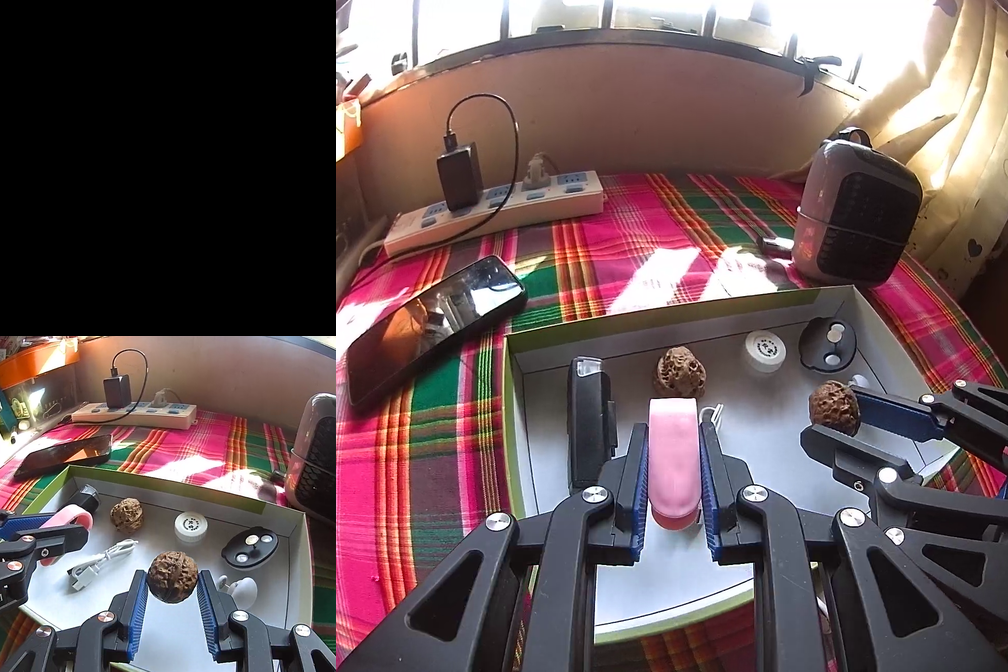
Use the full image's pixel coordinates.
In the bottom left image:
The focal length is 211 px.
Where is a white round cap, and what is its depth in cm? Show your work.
Location: (191, 525)
Edges: (174, 528), (207, 525)
Span in the image = sqrt((207 - 174)^2 + (528 - 525)^2) = 33 px
Physical span: about 2.7 cm
Depth = focal length * physical span / span in the image = 211 * 2.7 / 33 = 17.3 cm
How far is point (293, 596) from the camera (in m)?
0.131
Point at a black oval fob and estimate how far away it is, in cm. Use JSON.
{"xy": [250, 548], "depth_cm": 15.0}
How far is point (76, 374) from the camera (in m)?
0.441
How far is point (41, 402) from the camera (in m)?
0.390
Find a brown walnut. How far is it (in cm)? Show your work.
Location: (172, 576)
Edges: (160, 600), (184, 553)
Span in the image = sqrt((184 - 160)^2 + (600 - 553)^2) = 53 px
Physical span: about 2.9 cm
Depth = focal length * physical span / span in the image = 211 * 2.9 / 53 = 11.5 cm
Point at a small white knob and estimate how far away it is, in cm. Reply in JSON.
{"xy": [243, 590], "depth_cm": 12.5}
